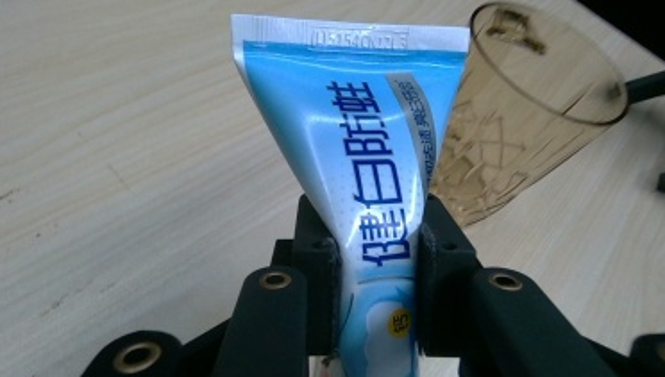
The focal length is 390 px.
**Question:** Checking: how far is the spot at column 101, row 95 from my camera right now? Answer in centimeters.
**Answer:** 21.7 centimeters.

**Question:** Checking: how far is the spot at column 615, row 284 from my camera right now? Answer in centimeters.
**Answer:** 24.4 centimeters.

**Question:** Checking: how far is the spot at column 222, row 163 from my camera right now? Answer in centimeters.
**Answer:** 21.4 centimeters.

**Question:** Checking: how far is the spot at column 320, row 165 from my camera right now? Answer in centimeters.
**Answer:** 8.6 centimeters.

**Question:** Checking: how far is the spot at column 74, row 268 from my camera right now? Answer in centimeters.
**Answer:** 16.5 centimeters.

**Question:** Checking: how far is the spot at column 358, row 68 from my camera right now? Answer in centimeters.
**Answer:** 9.4 centimeters.

